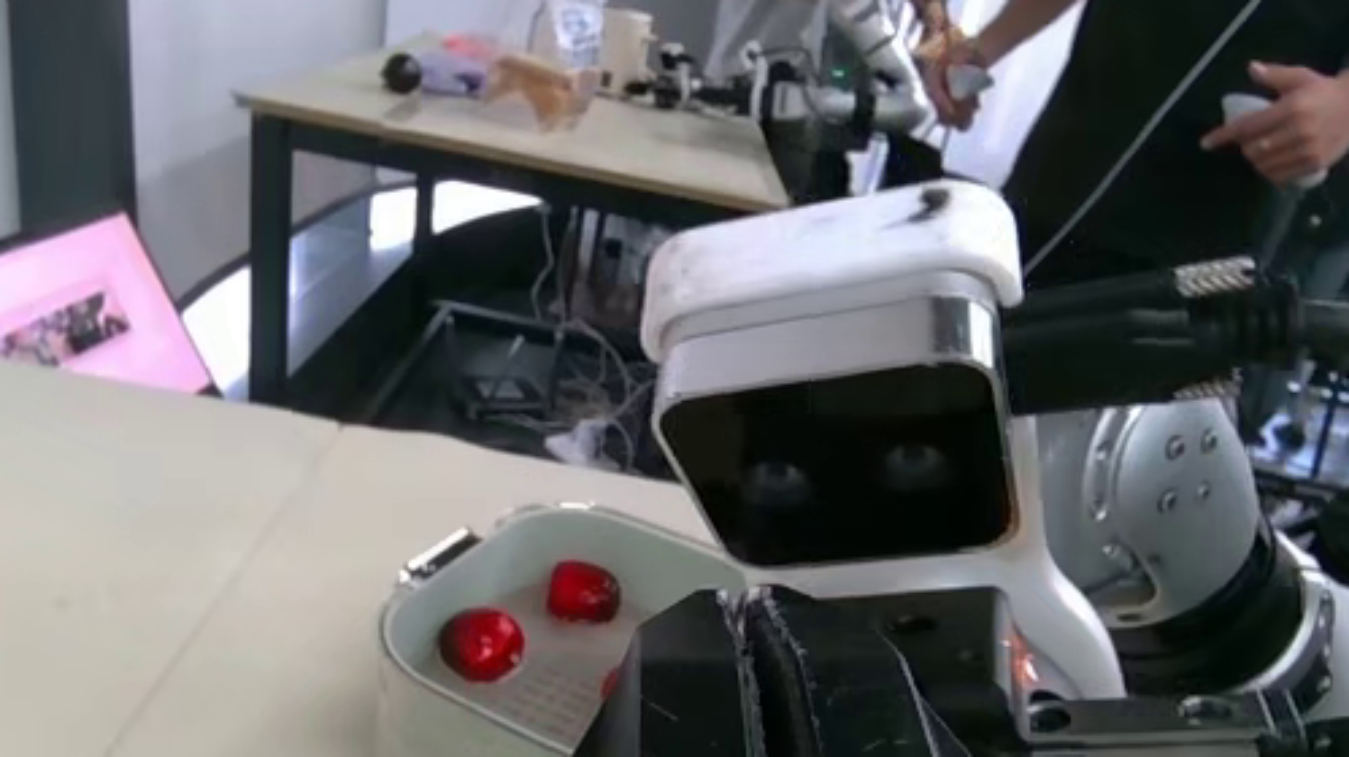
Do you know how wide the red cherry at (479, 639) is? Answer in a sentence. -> For the red cherry at (479, 639), the width is 3.0 centimeters.
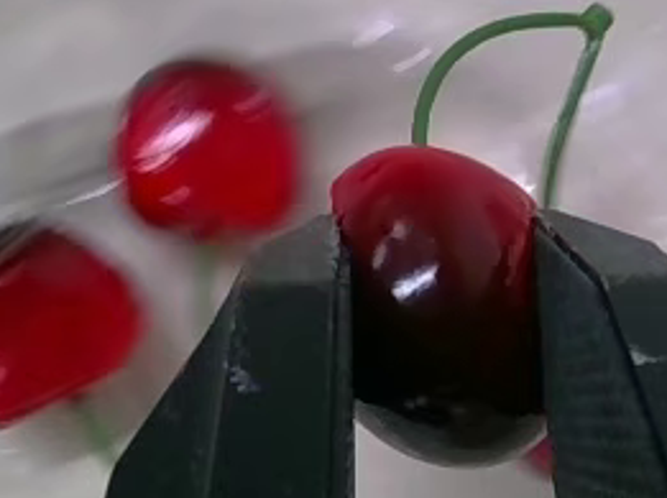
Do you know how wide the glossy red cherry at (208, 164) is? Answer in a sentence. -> For the glossy red cherry at (208, 164), the width is 3.0 centimeters.
